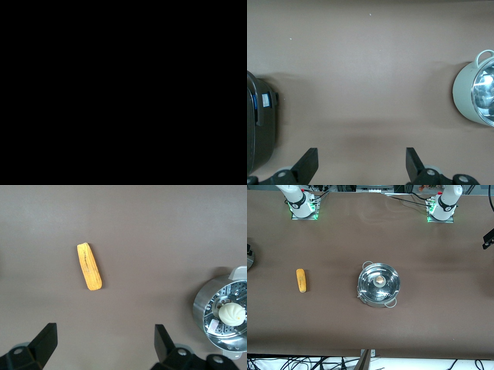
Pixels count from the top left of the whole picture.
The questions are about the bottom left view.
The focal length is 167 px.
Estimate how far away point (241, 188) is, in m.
0.511
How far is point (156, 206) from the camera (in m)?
0.524
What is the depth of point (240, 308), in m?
0.543
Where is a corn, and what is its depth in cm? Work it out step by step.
Location: (89, 266)
Endpoints: (81, 244), (96, 289)
Size in pixels = √((96 - 81)² + (289 - 244)²) = 47 px
Actual size ≈ 15.1 cm
Depth = focal length · actual size / size in pixels = 167 · 15.1 / 47 = 53.7 cm
